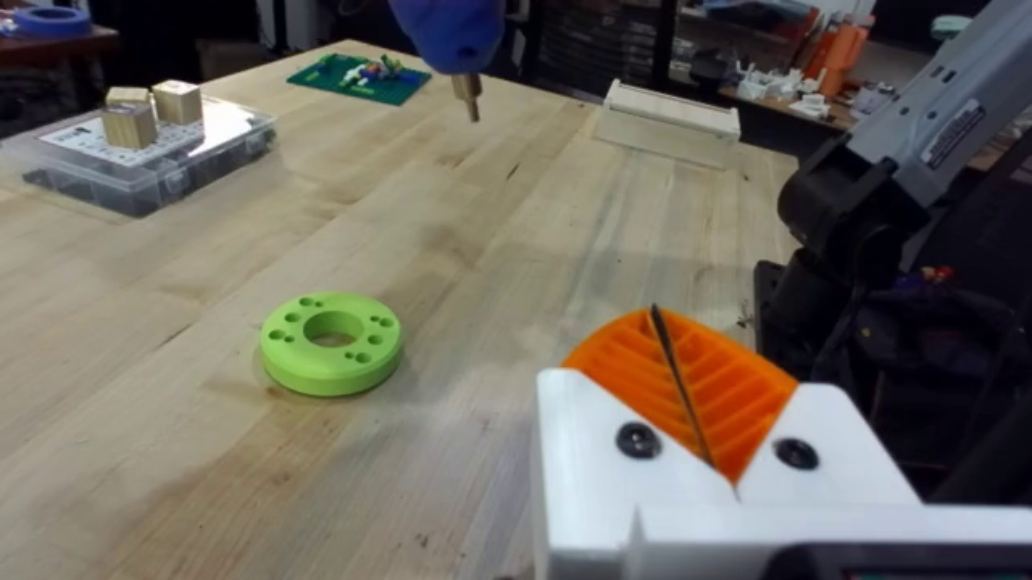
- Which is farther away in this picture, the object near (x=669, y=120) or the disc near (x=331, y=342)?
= object near (x=669, y=120)
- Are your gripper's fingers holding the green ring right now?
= No, it's on the table.
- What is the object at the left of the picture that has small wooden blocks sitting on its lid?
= It is a clear plastic storage case.
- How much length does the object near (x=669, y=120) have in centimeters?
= 19.3
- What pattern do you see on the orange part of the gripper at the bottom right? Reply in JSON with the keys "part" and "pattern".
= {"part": "orange gripper finger", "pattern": "slanted parallel ridges"}
